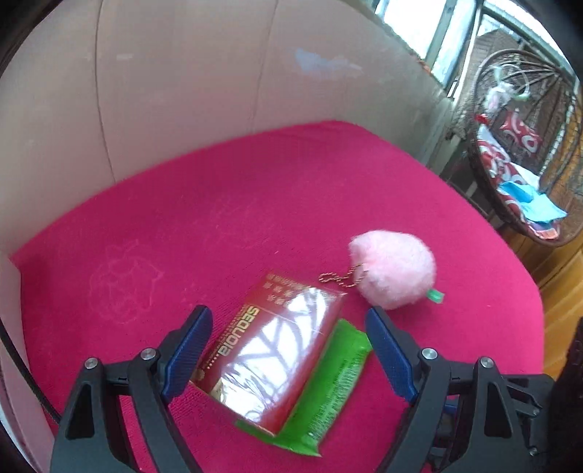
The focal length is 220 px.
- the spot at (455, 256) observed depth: 9 inches
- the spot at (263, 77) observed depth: 9 inches
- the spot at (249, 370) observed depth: 4 inches
